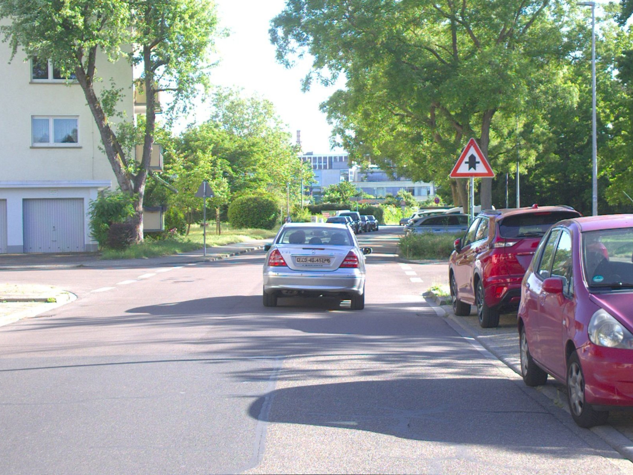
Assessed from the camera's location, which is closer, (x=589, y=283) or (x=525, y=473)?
(x=525, y=473)

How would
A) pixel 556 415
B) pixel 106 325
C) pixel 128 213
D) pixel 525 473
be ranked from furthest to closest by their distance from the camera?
pixel 128 213
pixel 106 325
pixel 556 415
pixel 525 473

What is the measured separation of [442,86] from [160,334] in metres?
31.6

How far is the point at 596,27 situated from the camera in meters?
52.3

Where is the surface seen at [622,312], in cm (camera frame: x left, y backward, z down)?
(-220, -976, 53)

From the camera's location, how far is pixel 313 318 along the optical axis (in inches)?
808

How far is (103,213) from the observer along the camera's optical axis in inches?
2091

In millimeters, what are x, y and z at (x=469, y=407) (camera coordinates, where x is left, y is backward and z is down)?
(-1249, -11108, 1385)

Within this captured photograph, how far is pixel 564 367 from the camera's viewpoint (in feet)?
35.5

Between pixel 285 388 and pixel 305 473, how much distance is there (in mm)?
4090

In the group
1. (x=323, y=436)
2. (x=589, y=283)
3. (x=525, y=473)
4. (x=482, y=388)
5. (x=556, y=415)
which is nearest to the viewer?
(x=525, y=473)

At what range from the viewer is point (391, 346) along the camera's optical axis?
643 inches

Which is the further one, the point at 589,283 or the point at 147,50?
the point at 147,50

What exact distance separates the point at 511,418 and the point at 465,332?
829 cm

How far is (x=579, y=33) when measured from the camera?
178 feet

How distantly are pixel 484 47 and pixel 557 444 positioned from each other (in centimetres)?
4268

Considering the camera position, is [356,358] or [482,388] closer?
[482,388]

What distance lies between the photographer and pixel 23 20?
5836 centimetres

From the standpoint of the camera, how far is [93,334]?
1837cm

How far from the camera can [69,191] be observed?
52.9 metres

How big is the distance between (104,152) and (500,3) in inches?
753

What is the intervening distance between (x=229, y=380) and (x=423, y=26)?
42.3m

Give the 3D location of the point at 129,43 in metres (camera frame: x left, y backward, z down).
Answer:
(7.24, -52.48, -7.48)
